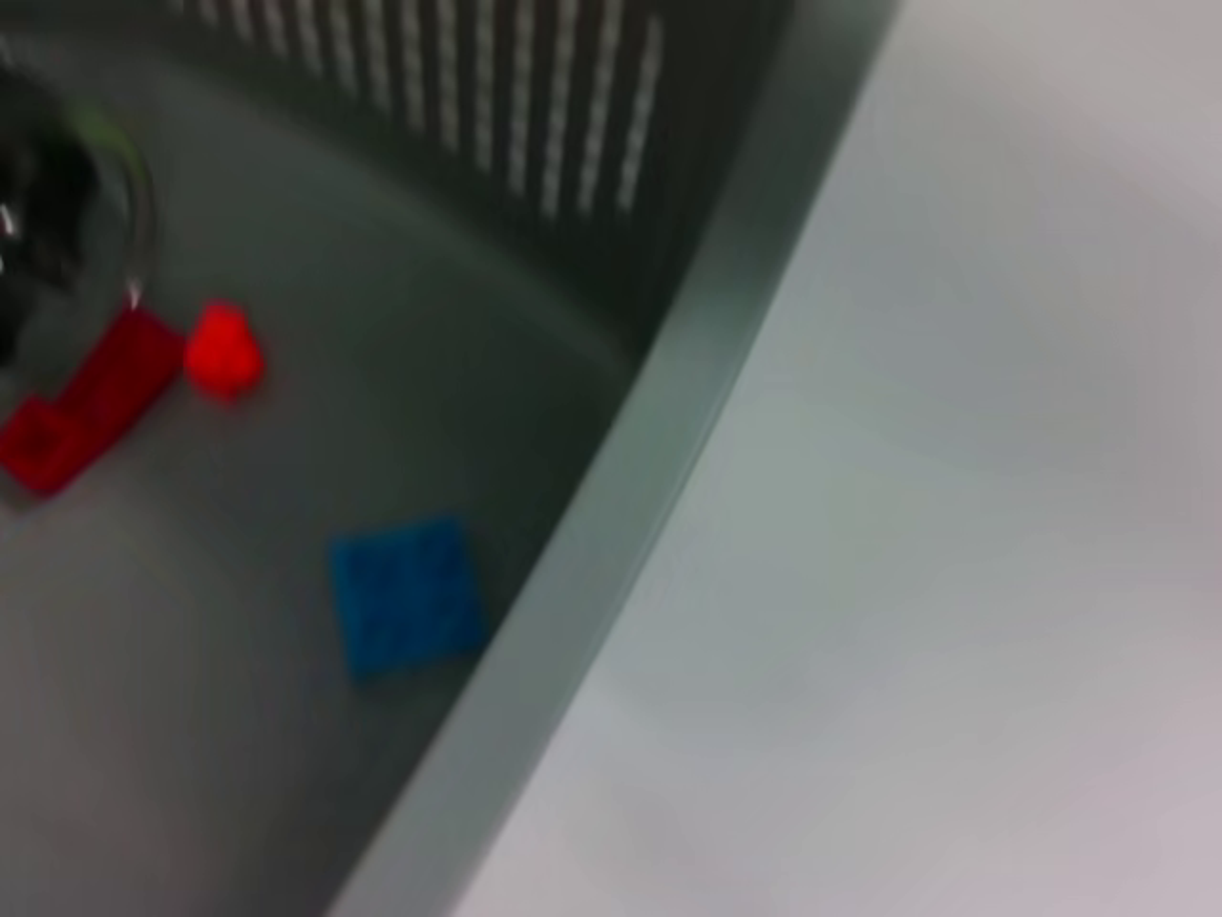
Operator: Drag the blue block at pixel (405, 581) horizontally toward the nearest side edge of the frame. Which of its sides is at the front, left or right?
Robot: left
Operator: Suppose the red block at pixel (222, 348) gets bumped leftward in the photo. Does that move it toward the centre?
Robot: no
